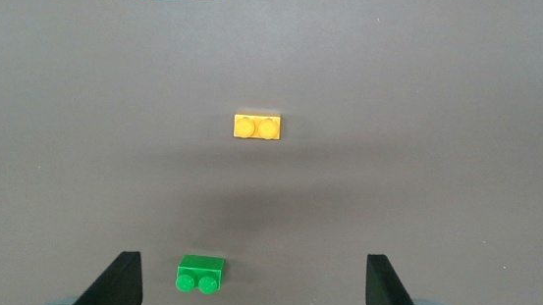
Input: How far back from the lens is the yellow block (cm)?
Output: 51.7
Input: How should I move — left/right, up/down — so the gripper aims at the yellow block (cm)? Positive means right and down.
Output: (-3.1, -2.0)
